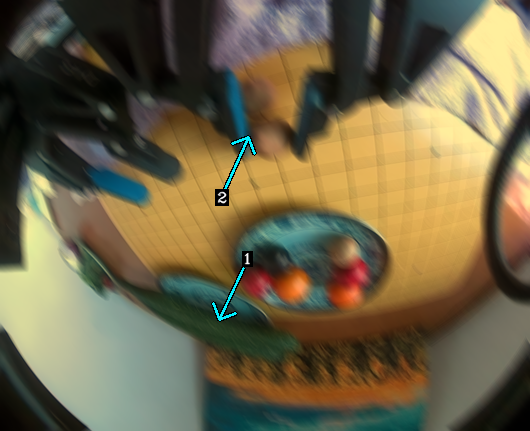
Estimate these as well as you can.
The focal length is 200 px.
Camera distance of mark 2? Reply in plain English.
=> The depth of mark 2 is 11.4cm.
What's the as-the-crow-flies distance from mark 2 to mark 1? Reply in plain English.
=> Straight-line distance, mark 2 to mark 1: 23.5cm.
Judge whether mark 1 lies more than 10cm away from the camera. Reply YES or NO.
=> YES.
